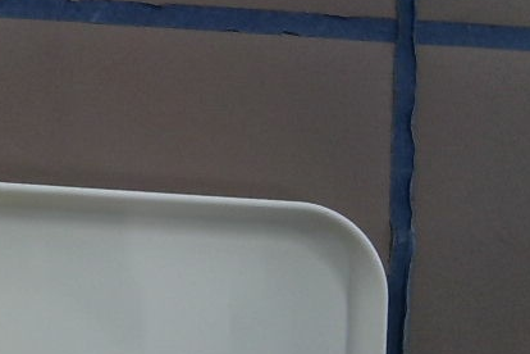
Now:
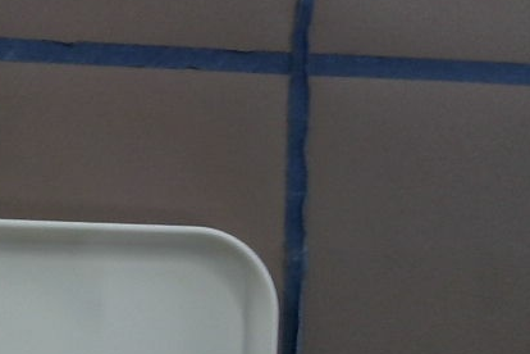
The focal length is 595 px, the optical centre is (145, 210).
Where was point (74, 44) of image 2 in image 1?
[166, 6]
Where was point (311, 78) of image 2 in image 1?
[419, 47]
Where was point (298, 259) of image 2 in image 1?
[405, 240]
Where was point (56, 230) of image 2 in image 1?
[148, 203]
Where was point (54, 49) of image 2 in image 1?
[144, 11]
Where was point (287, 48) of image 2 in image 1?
[392, 14]
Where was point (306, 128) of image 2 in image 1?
[413, 100]
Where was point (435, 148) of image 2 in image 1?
out of view
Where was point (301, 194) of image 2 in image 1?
[408, 170]
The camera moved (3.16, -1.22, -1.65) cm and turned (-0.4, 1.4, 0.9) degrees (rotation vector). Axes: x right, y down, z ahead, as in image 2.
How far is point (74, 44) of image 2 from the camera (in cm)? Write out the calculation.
Match in image 1: (166, 6)
Lens distortion: small
Without the rotation = (166, 6) rotated by (0.4, -1.4, -0.9) degrees = (148, 1)
Shift in x = 148 - 74 = 74 px
Pixels from centre = 148 - 145 = 3 px
Depth = (focal length × move right - pixels from centre × move ahead) / shift = (595 × 3.16 - 3 × (-1.65)) / 74 = (1880.2 - (-4.95)) / 74 = 1885.15 / 74 = 25.5 cm
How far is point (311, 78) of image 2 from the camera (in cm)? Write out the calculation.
Match in image 1: (419, 47)
Lens distortion: small
Without the rotation = (419, 47) rotated by (0.4, -1.4, -0.9) degrees = (399, 40)
Shift in x = 399 - 311 = 88 px
Pixels from centre = 399 - 145 = 254 px
Depth = (focal length × move right - pixels from centre × move ahead) / shift = (595 × 3.16 - 254 × (-1.65)) / 88 = (1880.2 - (-419.1)) / 88 = 2299.3 / 88 = 26.1 cm
